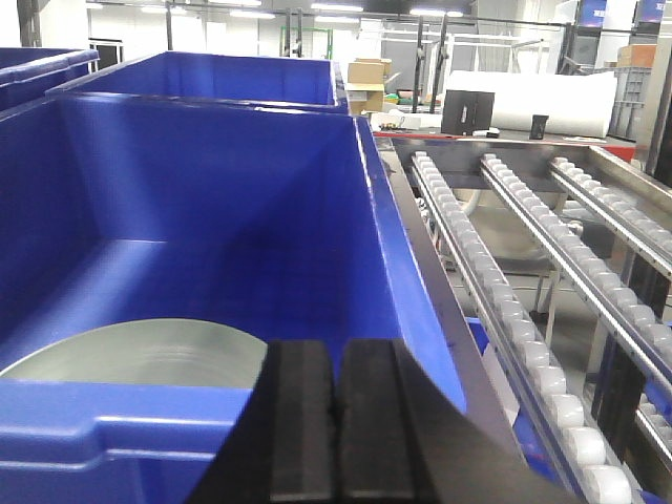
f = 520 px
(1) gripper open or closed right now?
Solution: The gripper looks closed, with its fingers together.
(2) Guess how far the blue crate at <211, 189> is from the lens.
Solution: About 24.0 in
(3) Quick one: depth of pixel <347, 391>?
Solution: About 3.8 in
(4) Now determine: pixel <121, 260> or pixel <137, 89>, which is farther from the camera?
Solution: Pixel <137, 89>
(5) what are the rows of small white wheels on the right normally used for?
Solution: They let boxes or bins roll along easily.
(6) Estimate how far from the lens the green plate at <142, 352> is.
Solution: About 16.4 in
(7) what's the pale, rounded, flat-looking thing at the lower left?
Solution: It looks like a pale green plate or shallow dish.
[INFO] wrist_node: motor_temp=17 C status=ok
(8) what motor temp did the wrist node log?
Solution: The wrist node logged a motor temp of 17 C.
